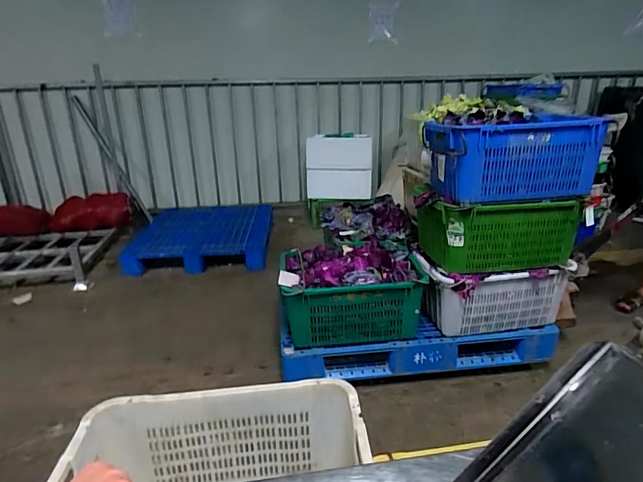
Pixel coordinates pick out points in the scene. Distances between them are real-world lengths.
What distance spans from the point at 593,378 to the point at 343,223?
1.949 m

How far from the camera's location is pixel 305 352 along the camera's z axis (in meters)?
1.652

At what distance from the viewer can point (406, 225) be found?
7.028 feet

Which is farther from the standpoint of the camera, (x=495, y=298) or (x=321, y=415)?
(x=495, y=298)

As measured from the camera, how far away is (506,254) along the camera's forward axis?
1612mm

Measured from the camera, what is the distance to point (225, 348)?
2107 millimetres

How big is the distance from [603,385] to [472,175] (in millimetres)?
1363

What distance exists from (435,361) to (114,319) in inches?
67.13

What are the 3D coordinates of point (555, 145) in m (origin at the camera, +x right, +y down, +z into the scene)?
(0.848, -0.345, 1.499)

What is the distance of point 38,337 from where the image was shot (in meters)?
2.036

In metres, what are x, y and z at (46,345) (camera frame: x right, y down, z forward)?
(-1.327, 0.505, 1.998)

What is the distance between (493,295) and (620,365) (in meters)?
1.496

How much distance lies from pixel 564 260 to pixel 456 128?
71.8 cm

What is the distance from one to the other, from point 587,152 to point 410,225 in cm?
84.8

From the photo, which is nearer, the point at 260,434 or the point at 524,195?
the point at 260,434

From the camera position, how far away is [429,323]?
6.043 feet

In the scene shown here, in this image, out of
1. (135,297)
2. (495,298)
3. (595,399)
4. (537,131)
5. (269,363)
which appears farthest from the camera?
(135,297)

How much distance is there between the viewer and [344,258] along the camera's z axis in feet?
5.924

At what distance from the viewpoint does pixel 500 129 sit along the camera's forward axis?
1466 mm

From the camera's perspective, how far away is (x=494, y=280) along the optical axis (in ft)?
5.381

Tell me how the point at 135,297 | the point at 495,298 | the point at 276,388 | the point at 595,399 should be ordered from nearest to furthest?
1. the point at 595,399
2. the point at 276,388
3. the point at 495,298
4. the point at 135,297

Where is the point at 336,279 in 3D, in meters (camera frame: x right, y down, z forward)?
(0.062, 0.156, 1.695)

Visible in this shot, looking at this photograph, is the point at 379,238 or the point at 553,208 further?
the point at 379,238
